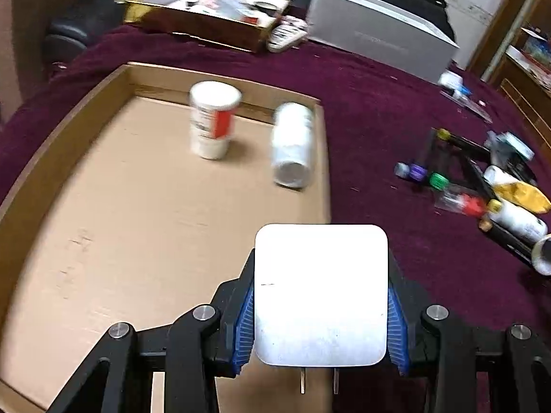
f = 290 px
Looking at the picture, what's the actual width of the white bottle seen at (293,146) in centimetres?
3.4
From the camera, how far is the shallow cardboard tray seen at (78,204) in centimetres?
15.7
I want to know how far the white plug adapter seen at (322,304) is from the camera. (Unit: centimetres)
8.9
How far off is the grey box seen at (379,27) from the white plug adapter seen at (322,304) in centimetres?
50.1
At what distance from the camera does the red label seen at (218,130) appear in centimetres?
20.9
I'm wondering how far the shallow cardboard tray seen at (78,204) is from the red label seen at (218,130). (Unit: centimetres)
12.2
